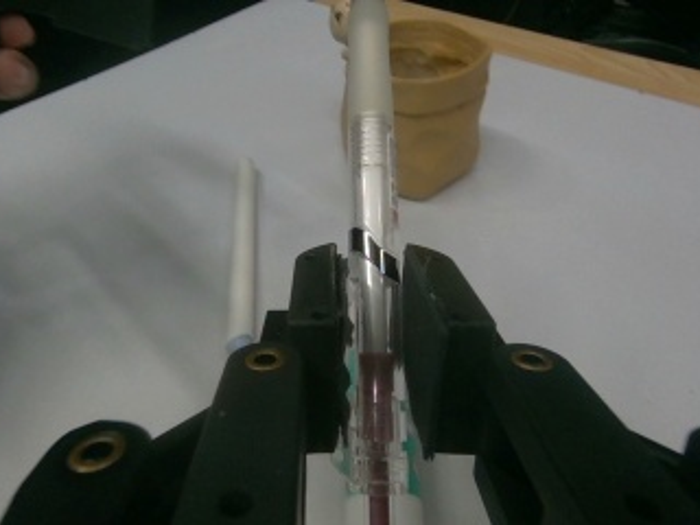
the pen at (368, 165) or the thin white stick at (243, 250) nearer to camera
the pen

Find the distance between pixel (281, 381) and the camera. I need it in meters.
around 0.065 meters

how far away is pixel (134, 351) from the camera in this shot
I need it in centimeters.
around 22.5 centimeters

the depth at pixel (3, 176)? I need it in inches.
around 13.2 inches

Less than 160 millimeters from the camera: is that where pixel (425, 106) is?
no

